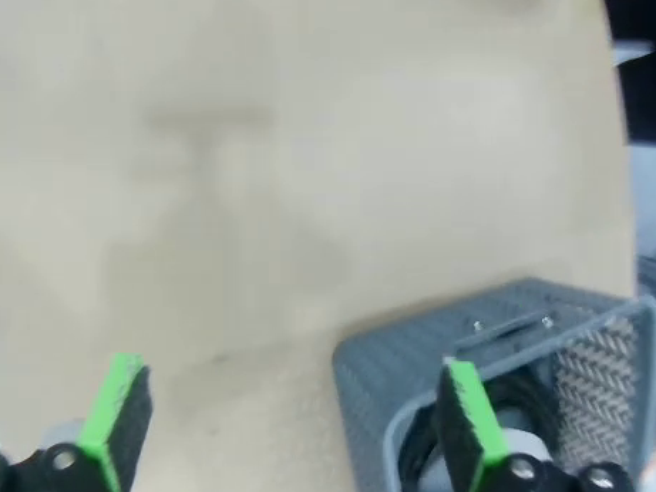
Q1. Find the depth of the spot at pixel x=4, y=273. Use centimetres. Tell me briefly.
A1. I'd estimate 27.7 centimetres.

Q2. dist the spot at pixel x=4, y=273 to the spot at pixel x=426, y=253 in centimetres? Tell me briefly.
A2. roughly 27.8 centimetres

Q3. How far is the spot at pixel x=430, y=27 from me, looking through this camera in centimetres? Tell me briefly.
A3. The spot at pixel x=430, y=27 sits about 33.3 centimetres away.

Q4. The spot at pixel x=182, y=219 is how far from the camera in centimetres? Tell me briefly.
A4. Somewhere near 30.7 centimetres.

